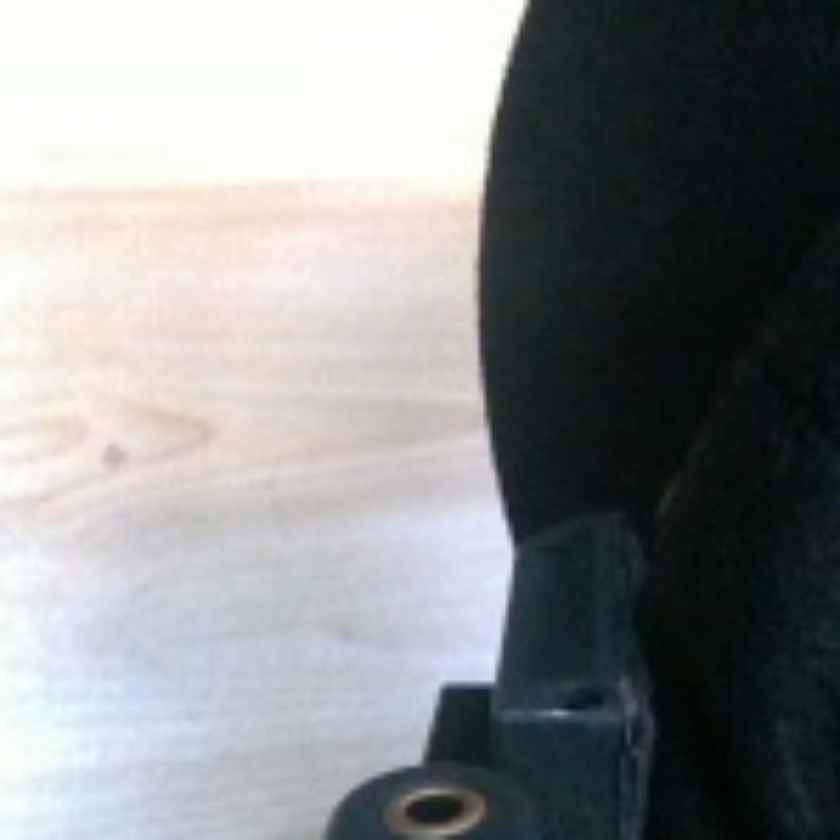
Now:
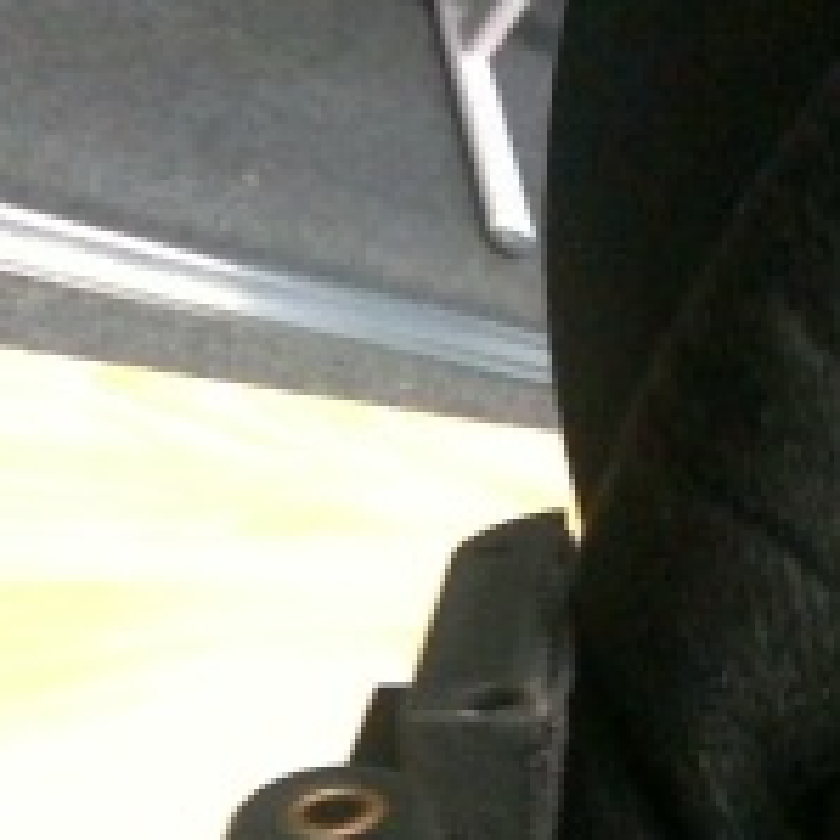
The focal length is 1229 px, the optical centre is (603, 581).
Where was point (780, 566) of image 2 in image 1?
moved
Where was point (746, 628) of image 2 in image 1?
moved
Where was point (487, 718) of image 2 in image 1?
on the gripper
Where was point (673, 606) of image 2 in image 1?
moved
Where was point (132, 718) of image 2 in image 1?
hidden
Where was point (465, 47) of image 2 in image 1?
out of view
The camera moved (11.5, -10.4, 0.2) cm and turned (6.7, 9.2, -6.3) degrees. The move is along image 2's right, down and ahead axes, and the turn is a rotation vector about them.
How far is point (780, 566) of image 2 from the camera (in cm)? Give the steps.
Same point in image 1: it moved, so can't triangulate
Estimated depth ≈ 8.3 cm
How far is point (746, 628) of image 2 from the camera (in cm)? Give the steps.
Same point in image 1: it moved, so can't triangulate
Estimated depth ≈ 8.3 cm
